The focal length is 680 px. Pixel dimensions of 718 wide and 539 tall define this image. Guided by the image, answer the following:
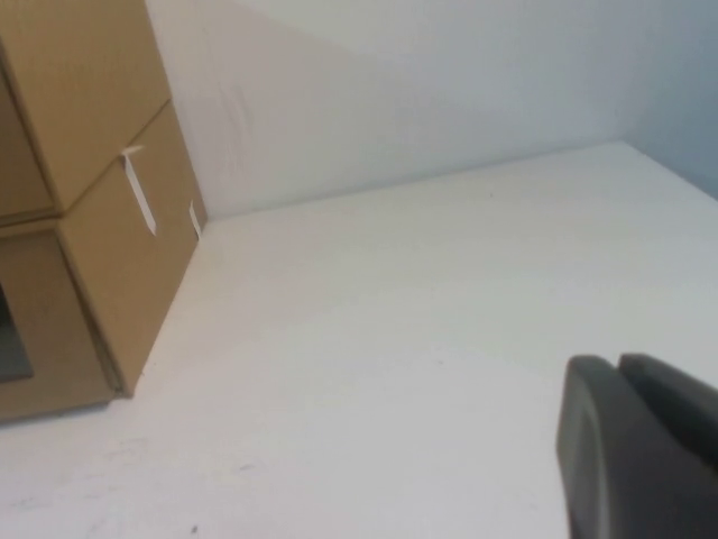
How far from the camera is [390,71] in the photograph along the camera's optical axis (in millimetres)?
671

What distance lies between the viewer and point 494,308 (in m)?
0.480

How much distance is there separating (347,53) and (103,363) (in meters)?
0.384

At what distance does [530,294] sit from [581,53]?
317 mm

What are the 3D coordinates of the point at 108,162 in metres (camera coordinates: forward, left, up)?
(0.479, 0.170, 0.081)

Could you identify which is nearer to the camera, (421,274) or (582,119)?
(421,274)

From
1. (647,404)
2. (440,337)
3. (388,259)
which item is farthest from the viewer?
(388,259)

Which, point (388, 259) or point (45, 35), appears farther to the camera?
point (388, 259)

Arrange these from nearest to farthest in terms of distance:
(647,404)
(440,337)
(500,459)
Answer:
(647,404), (500,459), (440,337)

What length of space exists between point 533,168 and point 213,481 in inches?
19.05

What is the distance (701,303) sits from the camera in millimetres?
441

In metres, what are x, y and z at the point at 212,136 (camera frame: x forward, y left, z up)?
(0.692, 0.140, 0.144)

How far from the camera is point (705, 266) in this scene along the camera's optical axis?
0.481 m

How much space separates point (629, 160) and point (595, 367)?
0.638 m

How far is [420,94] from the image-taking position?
0.684 metres

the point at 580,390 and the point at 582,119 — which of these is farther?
the point at 582,119

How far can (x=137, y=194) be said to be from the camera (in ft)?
1.737

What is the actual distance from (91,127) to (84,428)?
0.199m

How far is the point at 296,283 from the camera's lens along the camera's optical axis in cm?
57.2

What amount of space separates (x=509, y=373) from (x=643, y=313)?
10.4 centimetres

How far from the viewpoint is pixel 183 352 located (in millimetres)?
503

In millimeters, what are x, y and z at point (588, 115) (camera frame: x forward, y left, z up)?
(707, -247, 168)

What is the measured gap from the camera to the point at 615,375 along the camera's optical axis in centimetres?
9.9
